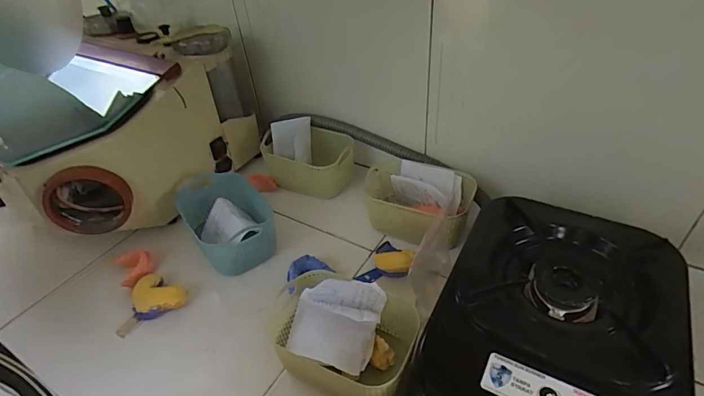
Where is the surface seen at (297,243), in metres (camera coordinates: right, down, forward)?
(-0.093, 0.078, 0.702)

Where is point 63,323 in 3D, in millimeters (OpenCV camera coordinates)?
(-402, 176, 579)

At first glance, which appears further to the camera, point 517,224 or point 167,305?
point 167,305

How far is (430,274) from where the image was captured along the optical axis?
23.28 inches

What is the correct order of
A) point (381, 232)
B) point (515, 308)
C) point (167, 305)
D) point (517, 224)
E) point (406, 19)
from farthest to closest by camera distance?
1. point (406, 19)
2. point (381, 232)
3. point (167, 305)
4. point (517, 224)
5. point (515, 308)

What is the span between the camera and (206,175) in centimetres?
71.7

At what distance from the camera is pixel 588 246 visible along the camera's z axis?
1.588 feet

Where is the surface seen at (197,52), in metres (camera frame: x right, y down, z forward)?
(-0.274, -0.259, 0.737)

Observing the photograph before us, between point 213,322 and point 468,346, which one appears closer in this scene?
point 468,346

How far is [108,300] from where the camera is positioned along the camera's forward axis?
60.5cm

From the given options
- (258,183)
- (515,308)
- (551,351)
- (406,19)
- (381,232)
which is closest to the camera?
(551,351)

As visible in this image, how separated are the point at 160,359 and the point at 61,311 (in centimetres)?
16.7

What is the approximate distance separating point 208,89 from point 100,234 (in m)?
0.301

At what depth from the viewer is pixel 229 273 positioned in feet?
2.110

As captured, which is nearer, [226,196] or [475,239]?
[475,239]

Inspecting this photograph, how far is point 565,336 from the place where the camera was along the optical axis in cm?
42.5

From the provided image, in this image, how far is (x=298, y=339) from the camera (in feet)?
1.587

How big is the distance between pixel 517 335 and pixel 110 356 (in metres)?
0.516

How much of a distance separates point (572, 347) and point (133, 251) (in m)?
0.624

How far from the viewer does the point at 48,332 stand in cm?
56.5

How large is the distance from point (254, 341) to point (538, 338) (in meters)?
0.363

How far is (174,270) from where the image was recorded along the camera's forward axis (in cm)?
66.7

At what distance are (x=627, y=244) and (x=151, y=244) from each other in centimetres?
69.5
